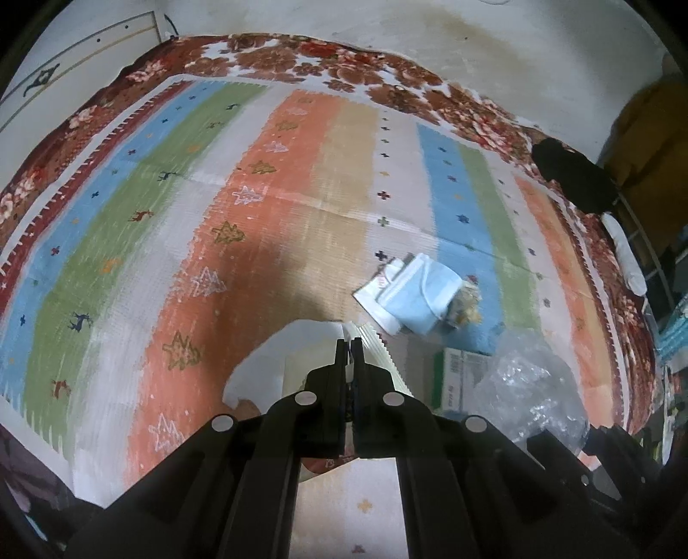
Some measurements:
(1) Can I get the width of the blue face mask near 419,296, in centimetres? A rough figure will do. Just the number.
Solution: 7
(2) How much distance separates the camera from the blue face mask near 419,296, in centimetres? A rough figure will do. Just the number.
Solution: 29
